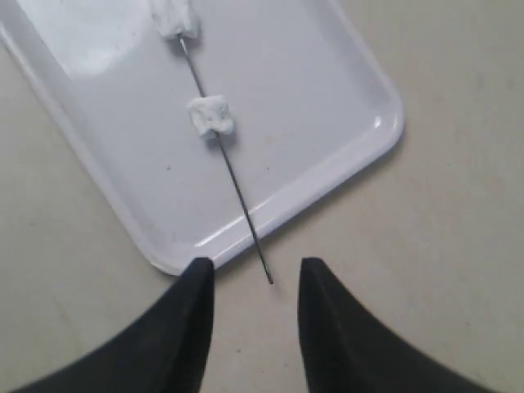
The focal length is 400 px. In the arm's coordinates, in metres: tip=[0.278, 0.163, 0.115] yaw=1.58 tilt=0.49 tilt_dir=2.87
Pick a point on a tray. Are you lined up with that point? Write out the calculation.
Tray: at (315, 106)
Where the gripper would land: (225, 254)
Gap right in the image ≈ 0.059 m
Gap up in the image ≈ 0.098 m
Image right, in the arm's axes = (cos(yaw), sin(yaw)) = (cos(1.58), sin(1.58)) = (-0.009, 1.000)
Image up, in the arm's axes = (-sin(yaw), cos(yaw)) = (-1.000, -0.009)
Move = gap right × image right + gap up × image up = 0.059 × (-0.009, 1.000) + 0.098 × (-1.000, -0.009) = (-0.099, 0.058) m
Target = tip + move = (0.278, 0.163) + (-0.099, 0.058) = (0.179, 0.221) m
Length of the move = √((-0.099)² + 0.058²) = 0.115 m
Lined up (within 0.02 m)? 0.115 ≥ 0.02, so no
